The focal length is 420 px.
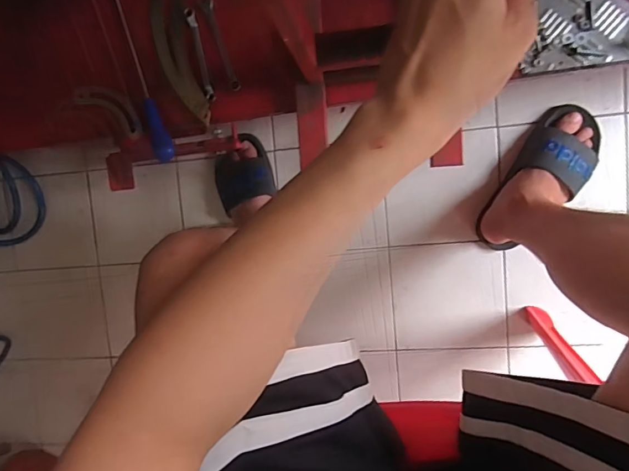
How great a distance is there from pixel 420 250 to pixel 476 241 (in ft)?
0.32

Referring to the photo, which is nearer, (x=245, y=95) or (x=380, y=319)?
(x=245, y=95)

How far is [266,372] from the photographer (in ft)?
0.88

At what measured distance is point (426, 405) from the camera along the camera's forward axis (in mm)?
454

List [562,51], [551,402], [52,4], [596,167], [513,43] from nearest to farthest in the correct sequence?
[513,43] < [551,402] < [562,51] < [52,4] < [596,167]

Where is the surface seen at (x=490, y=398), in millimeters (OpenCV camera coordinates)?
(161, 149, 406)

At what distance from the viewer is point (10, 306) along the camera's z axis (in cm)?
88.3

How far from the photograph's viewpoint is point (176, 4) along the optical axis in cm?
58.5

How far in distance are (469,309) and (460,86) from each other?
639 millimetres

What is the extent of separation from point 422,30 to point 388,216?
0.56 meters

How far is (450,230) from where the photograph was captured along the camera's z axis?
0.78 meters

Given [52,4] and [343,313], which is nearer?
[52,4]

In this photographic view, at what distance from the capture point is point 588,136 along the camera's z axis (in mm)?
697

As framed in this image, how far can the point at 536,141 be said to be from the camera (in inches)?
28.00

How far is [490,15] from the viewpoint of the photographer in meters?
0.23

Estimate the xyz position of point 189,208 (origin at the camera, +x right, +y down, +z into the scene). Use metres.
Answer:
(-0.247, -0.053, 0.821)

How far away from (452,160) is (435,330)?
0.37 meters

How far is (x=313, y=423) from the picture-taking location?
334 mm

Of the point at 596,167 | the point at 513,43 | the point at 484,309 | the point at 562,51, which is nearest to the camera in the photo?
the point at 513,43

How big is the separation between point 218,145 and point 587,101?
606 millimetres

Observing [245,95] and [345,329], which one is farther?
[345,329]

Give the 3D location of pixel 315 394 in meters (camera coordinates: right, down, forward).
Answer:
(0.000, 0.125, 0.337)

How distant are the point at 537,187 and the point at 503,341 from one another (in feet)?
0.97
